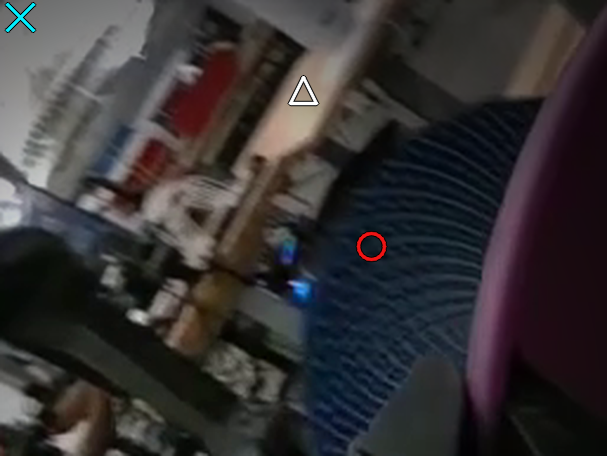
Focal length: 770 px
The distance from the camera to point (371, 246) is 0.29 m.
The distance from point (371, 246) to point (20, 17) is 4.52 m.
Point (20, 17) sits 4.39 m from the camera.
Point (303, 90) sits 2.50 m from the camera.
